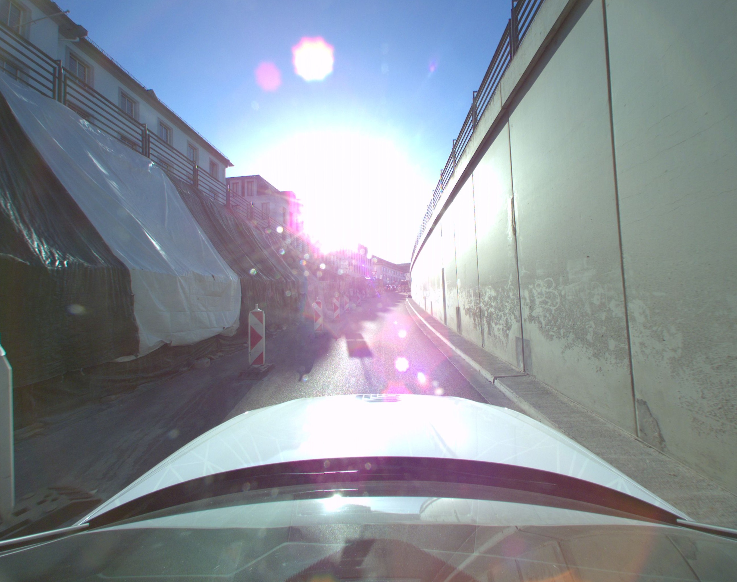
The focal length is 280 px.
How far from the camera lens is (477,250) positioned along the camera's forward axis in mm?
6563

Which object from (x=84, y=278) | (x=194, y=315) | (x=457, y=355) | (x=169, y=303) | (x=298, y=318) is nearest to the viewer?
(x=84, y=278)

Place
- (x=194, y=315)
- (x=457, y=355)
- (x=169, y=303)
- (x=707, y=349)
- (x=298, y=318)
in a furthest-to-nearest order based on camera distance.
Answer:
(x=298, y=318)
(x=457, y=355)
(x=194, y=315)
(x=169, y=303)
(x=707, y=349)

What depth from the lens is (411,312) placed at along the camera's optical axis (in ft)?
54.1

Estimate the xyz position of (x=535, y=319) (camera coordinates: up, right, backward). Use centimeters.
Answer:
(-45, 246, -418)

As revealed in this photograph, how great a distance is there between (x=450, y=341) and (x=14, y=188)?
825cm

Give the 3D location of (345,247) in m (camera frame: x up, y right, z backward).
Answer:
(11.16, -7.78, -75.24)

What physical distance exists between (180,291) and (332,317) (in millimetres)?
9443

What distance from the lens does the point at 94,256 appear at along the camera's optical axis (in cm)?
389

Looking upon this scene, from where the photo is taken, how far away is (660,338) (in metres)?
2.30

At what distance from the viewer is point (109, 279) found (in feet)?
13.0

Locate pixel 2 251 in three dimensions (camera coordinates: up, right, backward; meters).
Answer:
(0.39, -3.93, -2.91)

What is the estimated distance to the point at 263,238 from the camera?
13.0m

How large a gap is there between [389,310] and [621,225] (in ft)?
52.6

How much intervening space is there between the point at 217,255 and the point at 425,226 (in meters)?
9.72

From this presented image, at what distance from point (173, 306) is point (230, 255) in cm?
373

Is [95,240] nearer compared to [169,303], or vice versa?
[95,240]

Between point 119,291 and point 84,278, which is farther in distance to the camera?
point 119,291

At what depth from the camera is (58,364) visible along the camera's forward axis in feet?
10.9

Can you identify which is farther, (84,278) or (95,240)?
(95,240)

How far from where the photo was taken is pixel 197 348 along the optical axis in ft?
19.7

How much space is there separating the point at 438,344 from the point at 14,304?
7370 mm

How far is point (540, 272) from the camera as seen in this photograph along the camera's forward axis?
399 cm
